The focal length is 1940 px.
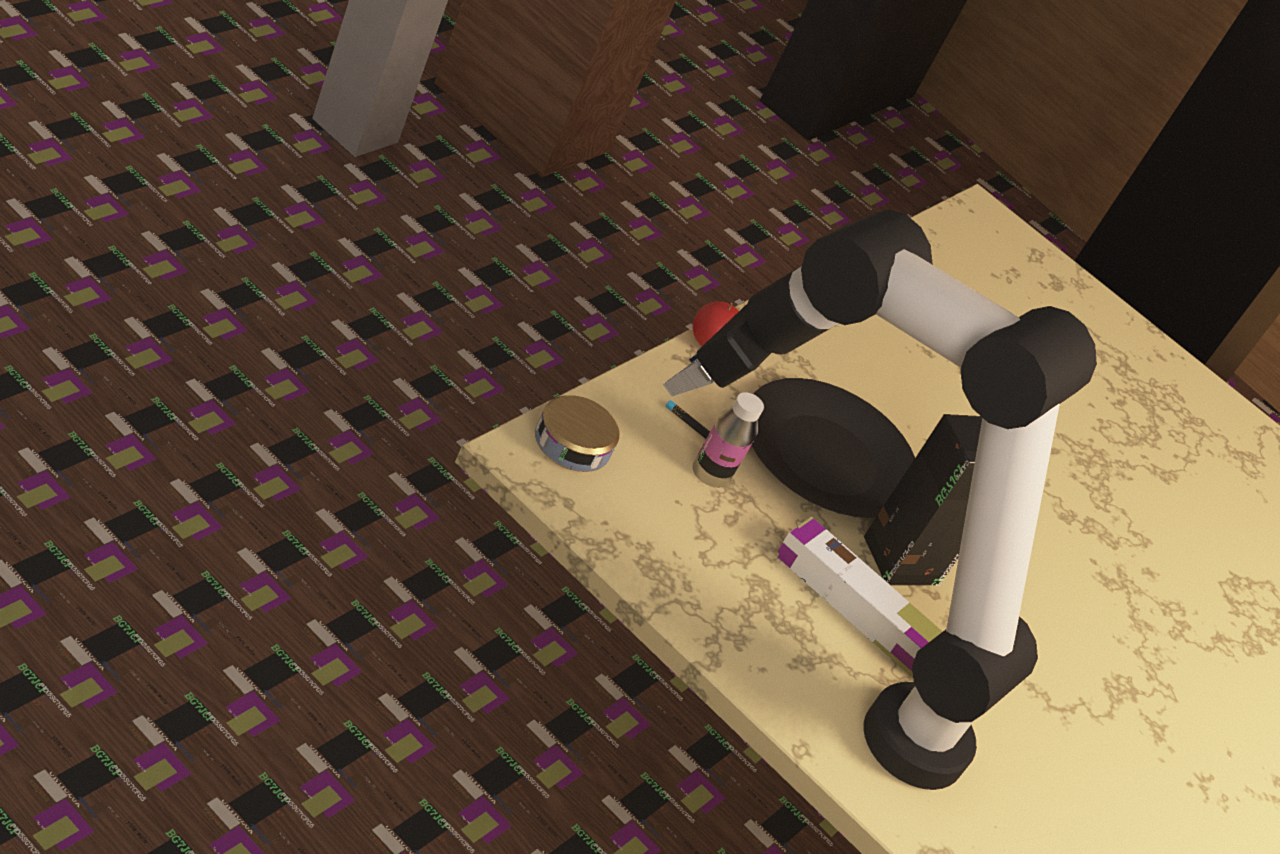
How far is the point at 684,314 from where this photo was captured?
3683 millimetres

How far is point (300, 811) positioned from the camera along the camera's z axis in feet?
8.530

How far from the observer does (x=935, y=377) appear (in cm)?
237.8

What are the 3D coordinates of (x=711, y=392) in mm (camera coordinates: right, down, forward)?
(81, -39, 2199)

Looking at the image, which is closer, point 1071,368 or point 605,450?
point 1071,368

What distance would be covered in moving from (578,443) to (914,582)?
397 mm

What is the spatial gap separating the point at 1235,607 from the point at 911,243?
78.1cm

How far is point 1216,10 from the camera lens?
159.61 inches

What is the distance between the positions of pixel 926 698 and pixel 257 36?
8.063 feet

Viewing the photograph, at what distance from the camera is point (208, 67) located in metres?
3.689

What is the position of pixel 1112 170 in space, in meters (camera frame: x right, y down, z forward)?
(1.051, -0.571, 4.327)

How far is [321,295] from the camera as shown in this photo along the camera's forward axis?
3347 mm

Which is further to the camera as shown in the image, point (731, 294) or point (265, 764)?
point (731, 294)

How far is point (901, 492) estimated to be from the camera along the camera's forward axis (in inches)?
80.95

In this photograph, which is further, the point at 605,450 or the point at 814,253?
the point at 605,450

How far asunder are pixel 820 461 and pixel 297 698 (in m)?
0.942

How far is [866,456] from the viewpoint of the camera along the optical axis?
2.213 meters
